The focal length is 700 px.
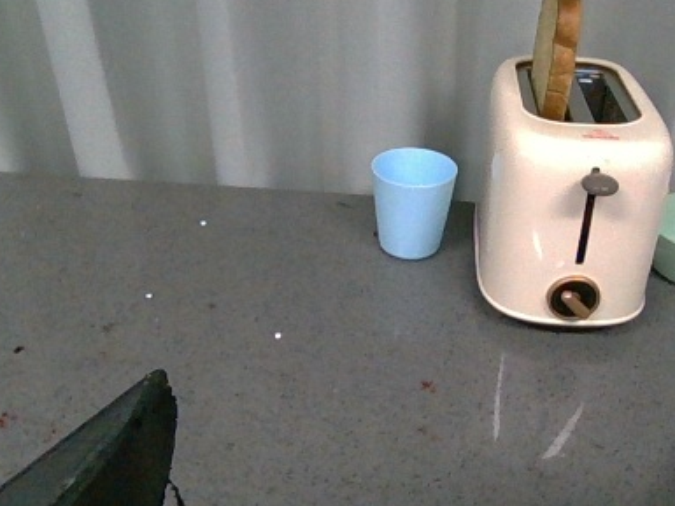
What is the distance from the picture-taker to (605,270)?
0.508m

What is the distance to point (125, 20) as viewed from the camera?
70.8cm

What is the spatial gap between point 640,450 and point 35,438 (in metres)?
0.396

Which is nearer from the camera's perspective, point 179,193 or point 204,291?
point 204,291

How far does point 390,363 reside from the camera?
1.717 feet

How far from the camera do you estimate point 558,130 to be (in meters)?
0.489

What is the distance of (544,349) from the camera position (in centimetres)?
53.3

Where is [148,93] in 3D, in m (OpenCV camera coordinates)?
(-0.199, -0.169, 0.758)

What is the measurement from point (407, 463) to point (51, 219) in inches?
18.10

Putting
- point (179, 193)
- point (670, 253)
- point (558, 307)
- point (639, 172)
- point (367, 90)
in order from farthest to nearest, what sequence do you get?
point (179, 193) > point (367, 90) > point (670, 253) > point (558, 307) > point (639, 172)

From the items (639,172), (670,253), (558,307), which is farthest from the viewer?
(670,253)

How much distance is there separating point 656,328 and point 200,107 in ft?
1.633

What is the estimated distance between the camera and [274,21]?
2.262 feet

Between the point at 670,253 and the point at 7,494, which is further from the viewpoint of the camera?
the point at 670,253

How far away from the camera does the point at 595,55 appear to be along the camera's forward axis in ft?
2.169

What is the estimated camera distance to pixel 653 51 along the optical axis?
0.655 metres

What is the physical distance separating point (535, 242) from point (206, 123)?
40.2 cm

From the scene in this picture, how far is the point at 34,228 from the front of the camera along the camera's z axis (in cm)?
70.2

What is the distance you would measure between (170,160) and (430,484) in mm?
507

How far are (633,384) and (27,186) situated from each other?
0.641 meters

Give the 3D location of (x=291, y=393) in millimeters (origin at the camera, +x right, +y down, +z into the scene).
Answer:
(-31, 99, 499)

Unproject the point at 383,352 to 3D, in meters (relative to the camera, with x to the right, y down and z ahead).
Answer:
(0.035, 0.076, 0.533)

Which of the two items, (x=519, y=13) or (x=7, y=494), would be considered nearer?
(x=7, y=494)
